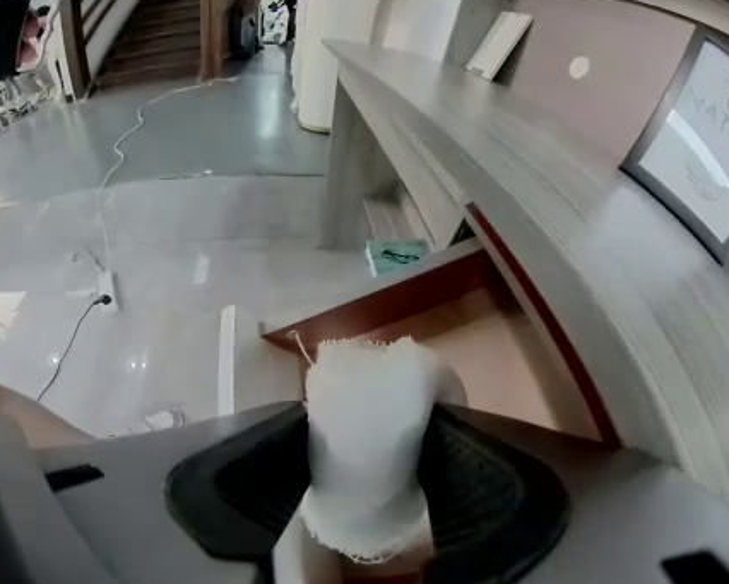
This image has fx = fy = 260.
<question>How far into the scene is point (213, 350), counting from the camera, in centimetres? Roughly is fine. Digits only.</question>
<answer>70</answer>
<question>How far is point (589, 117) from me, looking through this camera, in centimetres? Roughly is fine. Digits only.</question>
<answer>33</answer>
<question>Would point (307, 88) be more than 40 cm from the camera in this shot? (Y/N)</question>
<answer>Y</answer>
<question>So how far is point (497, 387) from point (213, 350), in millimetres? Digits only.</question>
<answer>774</answer>
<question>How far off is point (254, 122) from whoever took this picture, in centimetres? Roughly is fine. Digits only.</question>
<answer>108</answer>
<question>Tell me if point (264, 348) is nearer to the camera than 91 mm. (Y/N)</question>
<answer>N</answer>
